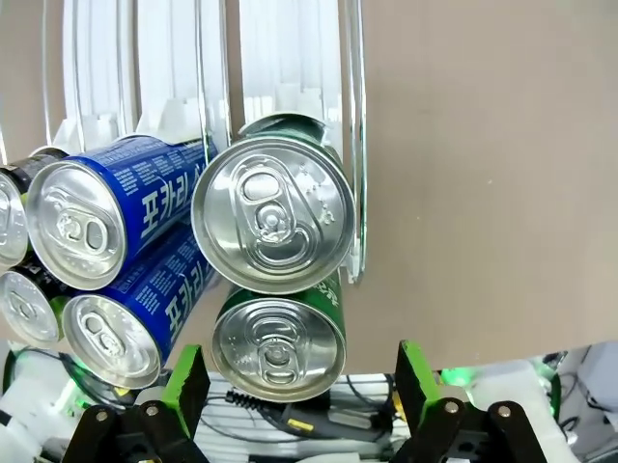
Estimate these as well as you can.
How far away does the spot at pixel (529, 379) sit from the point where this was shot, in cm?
44.9 centimetres.
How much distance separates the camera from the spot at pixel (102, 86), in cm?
21.2 centimetres.
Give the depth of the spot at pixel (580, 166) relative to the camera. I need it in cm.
23.3 centimetres.
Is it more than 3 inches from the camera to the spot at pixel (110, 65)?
Yes.
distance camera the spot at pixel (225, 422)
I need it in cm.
54.8 centimetres.
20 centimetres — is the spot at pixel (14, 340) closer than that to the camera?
No.
